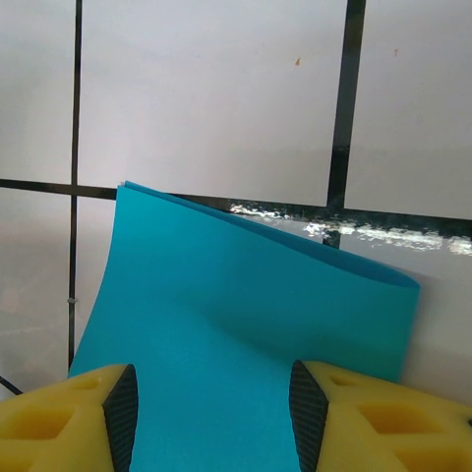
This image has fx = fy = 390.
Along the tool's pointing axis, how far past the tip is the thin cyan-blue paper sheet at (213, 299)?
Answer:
approximately 0.020 meters
